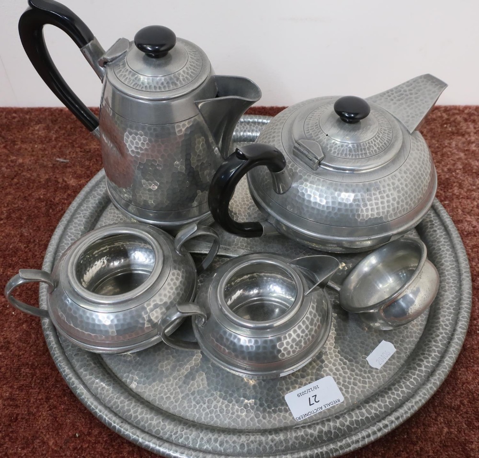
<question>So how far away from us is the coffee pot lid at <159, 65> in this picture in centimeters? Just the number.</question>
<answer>62.0</answer>
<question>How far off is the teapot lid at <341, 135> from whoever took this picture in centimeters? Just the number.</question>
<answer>64.3</answer>
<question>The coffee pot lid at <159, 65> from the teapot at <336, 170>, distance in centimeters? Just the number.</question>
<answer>17.8</answer>
